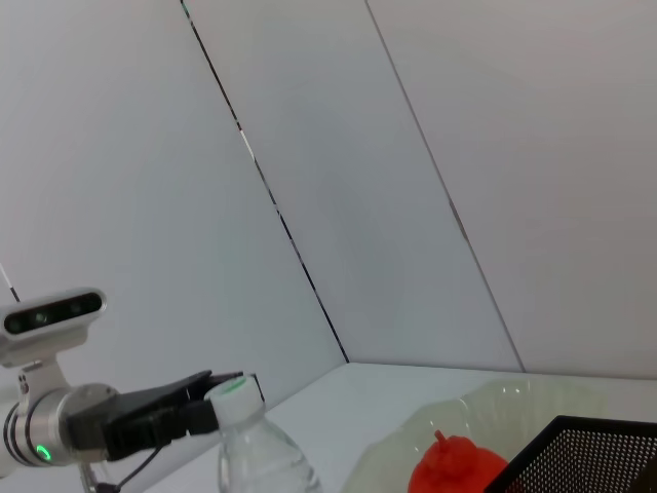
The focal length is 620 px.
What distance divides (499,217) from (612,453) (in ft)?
1.143

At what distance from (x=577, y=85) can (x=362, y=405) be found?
495 mm

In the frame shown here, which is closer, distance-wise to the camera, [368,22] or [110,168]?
[368,22]

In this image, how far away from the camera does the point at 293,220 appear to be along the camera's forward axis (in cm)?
100.9

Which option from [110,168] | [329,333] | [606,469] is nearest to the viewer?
[606,469]

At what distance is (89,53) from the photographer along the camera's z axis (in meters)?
0.918

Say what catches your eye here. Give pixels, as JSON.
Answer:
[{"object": "bottle", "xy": [250, 453]}]

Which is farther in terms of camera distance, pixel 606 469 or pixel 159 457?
pixel 159 457

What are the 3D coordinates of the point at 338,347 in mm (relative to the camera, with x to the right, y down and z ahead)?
(5, 170, 1061)

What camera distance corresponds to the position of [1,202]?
0.854 metres

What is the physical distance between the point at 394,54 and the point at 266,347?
0.525 m

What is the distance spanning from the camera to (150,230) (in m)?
0.939

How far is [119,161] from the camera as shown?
36.42 inches

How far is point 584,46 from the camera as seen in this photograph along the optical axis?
50.4 cm

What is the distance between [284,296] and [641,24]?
689 millimetres

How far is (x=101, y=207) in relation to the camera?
2.985 feet

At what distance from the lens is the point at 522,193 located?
614 mm

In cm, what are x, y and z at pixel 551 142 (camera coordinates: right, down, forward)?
(19.5, -9.5, 56.3)
